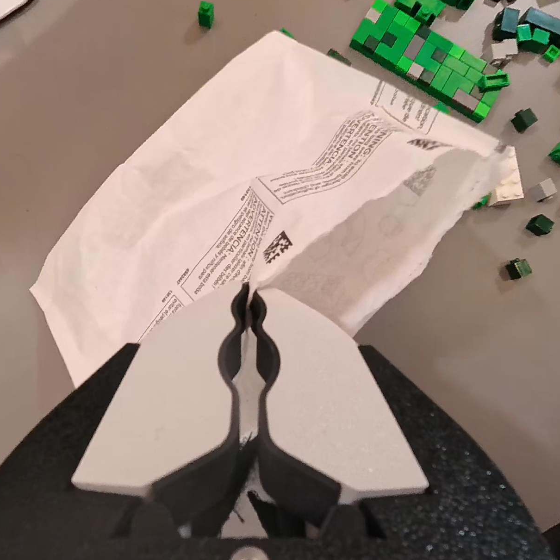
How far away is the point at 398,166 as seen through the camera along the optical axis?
5.09 inches

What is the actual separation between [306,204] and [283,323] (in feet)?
0.165

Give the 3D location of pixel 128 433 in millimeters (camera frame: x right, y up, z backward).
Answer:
(-29, -30, -68)

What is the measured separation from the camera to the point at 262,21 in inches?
9.93

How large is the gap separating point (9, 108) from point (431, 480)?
0.284m

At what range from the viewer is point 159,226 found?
0.181m

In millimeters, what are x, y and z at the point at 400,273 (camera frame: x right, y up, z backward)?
(42, 1, -136)

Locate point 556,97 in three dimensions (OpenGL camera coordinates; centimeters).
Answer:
(17.6, 11.4, -27.0)

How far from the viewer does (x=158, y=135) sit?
212 millimetres

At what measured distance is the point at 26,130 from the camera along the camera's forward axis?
0.731ft

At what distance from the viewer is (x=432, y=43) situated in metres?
0.258

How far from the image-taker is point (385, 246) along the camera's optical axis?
0.434 feet

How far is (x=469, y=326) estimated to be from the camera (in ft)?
0.791

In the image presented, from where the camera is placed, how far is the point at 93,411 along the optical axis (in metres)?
0.072
